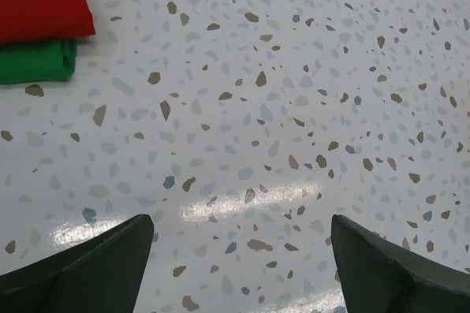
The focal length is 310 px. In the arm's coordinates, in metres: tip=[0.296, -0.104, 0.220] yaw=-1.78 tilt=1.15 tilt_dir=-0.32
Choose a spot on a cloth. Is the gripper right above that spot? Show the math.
Cloth: at (46, 60)
Going straight down, the gripper lands at: (204, 245)
Offset right in the picture ≈ -0.180 m
Offset up in the picture ≈ 0.189 m
Picture right, in the arm's axes = (cos(yaw), sin(yaw)) = (cos(-1.78), sin(-1.78)) = (-0.208, -0.978)
Picture up, in the arm's axes = (-sin(yaw), cos(yaw)) = (0.978, -0.208)
Move = offset right × picture right + offset up × picture up = -0.180 × (-0.208, -0.978) + 0.189 × (0.978, -0.208) = (0.222, 0.137) m
Target = tip + move = (0.296, -0.104) + (0.222, 0.137) = (0.518, 0.033) m
Distance to move = √(0.222² + 0.137²) = 0.261 m
Lined up (within 0.02 m)? 0.261 ≥ 0.02, so no
